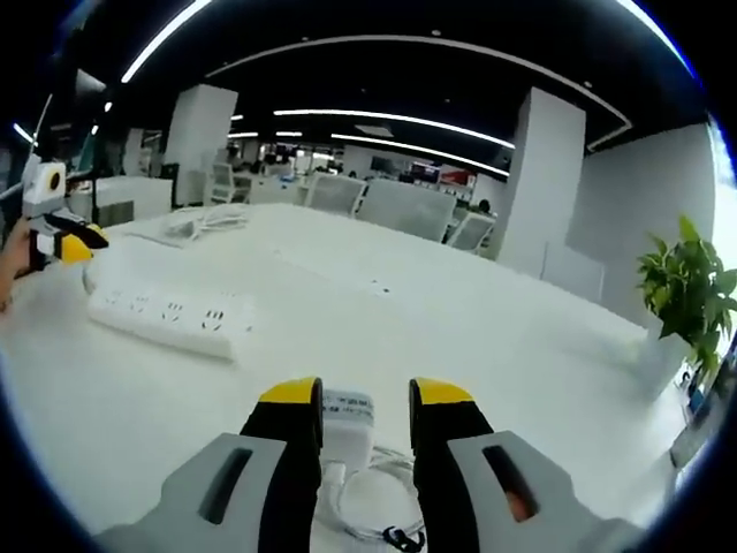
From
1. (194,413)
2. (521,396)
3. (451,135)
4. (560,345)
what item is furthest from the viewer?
(451,135)

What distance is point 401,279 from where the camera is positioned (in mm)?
462

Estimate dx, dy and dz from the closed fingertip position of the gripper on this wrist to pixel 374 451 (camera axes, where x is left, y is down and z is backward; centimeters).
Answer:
(0.6, 6.8, -1.2)

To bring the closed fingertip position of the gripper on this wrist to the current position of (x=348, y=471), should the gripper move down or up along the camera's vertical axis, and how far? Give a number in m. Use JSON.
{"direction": "down", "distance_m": 0.059}

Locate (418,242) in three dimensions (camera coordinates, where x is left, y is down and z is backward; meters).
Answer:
(-0.178, -0.115, -0.826)

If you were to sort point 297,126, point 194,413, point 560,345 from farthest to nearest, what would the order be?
point 297,126 > point 560,345 > point 194,413

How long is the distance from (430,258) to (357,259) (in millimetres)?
240

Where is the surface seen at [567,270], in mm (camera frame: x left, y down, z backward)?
(-927, -26, -852)

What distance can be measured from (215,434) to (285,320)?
0.518 feet

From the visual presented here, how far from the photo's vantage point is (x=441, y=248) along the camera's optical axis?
2.752 ft

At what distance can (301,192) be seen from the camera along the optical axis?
236.6cm

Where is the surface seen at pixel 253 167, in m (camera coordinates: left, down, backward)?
(2.042, -1.953, -3.767)

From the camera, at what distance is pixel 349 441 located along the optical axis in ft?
0.35

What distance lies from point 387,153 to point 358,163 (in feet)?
1.99

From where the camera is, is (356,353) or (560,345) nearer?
(356,353)

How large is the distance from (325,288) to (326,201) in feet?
5.25

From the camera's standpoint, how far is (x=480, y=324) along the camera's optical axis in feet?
1.16

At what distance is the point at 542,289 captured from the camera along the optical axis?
26.39 inches

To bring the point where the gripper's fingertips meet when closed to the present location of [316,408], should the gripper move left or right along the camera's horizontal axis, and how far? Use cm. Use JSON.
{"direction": "left", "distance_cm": 3.1}

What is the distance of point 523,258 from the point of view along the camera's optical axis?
79.57 inches

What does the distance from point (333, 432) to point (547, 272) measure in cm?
115.8

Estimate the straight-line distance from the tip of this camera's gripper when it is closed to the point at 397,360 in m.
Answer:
0.12

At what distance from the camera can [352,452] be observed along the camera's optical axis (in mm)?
107

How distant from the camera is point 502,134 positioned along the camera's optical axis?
2.99 m

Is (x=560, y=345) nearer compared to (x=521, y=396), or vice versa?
(x=521, y=396)

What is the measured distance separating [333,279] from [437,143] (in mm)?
4532

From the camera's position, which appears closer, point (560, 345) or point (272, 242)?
point (560, 345)
